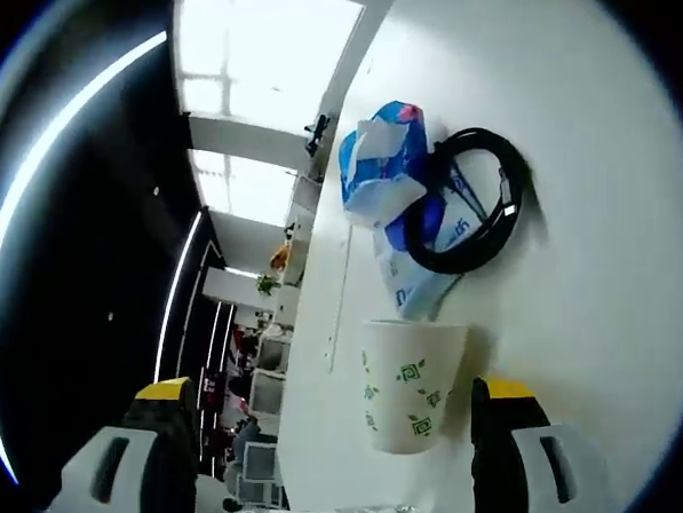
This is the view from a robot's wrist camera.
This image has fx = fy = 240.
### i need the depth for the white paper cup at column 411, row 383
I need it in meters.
About 0.117 m.

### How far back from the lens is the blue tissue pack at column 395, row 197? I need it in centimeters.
Close to 21.7 cm.

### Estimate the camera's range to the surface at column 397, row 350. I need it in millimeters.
Roughly 124 mm.

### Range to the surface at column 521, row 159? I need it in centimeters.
It's roughly 12.6 cm from the lens.

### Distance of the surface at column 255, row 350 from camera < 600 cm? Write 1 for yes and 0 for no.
1

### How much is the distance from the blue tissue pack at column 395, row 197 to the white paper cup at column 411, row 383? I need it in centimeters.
16.0 cm or so.

